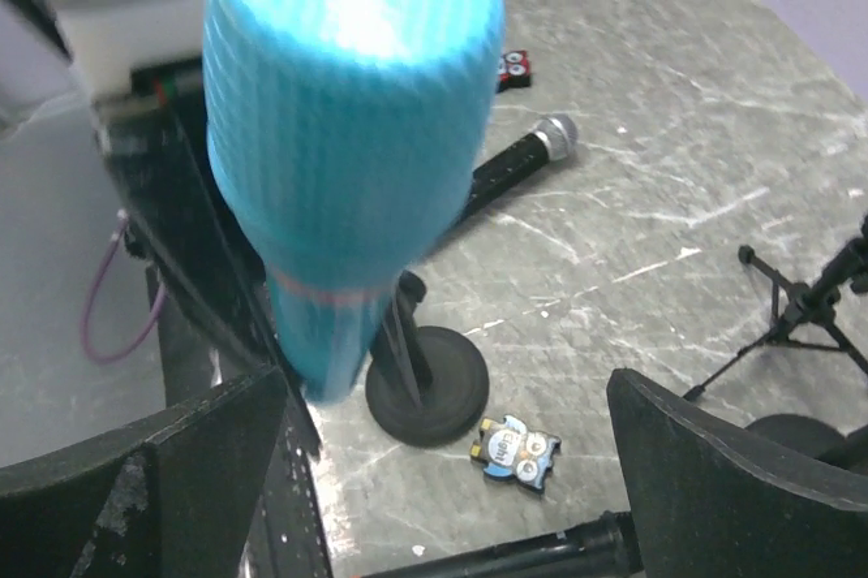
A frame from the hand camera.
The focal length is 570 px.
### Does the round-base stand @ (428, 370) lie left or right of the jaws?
Left, that's it.

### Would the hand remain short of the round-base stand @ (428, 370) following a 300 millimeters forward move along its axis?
nope

